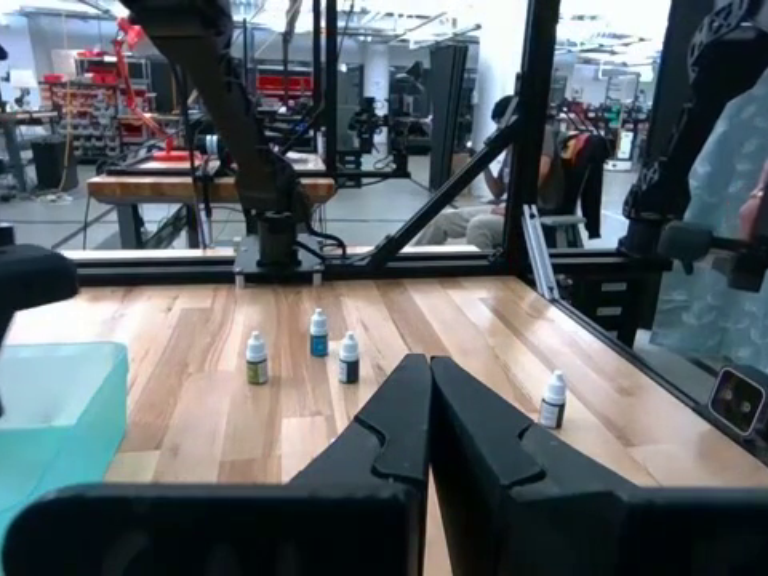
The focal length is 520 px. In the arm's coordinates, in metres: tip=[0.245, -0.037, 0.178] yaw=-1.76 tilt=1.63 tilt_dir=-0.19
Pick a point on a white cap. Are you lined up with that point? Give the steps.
White cap: at (349, 346)
Where the gripper would land if lowered straight down: below the picture
Error right in the picture ≈ -0.045 m
Error up in the picture ≈ 0.358 m
Picture right, in the arm's axes = (cos(yaw), sin(yaw)) = (cos(-1.76), sin(-1.76)) = (-0.188, -0.982)
Picture up, in the arm's axes = (-sin(yaw), cos(yaw)) = (0.982, -0.188)
Move = error right * picture right + error up * picture up = -0.045 * (-0.188, -0.982) + 0.358 * (0.982, -0.188) = (0.360, -0.023) m
Goal = tip + move = (0.245, -0.037) + (0.360, -0.023) = (0.605, -0.060) m
Length of the move = sqrt(0.360^2 + (-0.023)^2) = 0.361 m
Lined up (within 0.02 m)? 0.361 >= 0.02, so no
